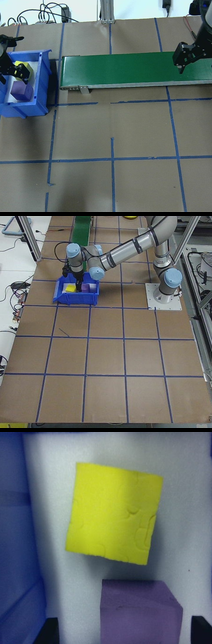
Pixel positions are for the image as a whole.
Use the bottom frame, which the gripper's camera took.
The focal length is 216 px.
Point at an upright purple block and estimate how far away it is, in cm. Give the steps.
Location: (139, 619)
Edge pixels: (100, 618), (181, 618)
Apparent span = 181 - 100 = 81 px
Real span ≈ 5.9 cm
Depth = focal length · real span / apparent span = 216 · 5.9 / 81 = 15.7 cm
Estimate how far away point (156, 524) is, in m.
0.210
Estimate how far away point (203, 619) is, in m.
0.132
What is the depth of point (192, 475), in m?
0.201
